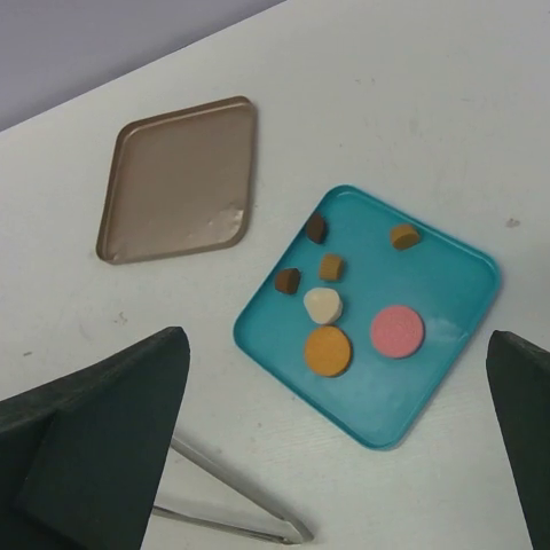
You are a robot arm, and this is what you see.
What is wider in real life, the teal plate at pixel (438, 277) or the orange round? Answer: The teal plate.
With the teal plate at pixel (438, 277) as the goal, is the required motion of the orange round to the left or to the right in the image? Answer: Right.
Across the image, toward the brown gridded tin at pixel (178, 195), which way does the pink cookie need to go? Left or right? Answer: Left.
Is the pink cookie narrow enough for a 0.86 inches grip? Answer: No.
Considering only the image's vertical axis, to reach the orange round, which way does the brown gridded tin at pixel (178, 195) need to move? Answer: Down.
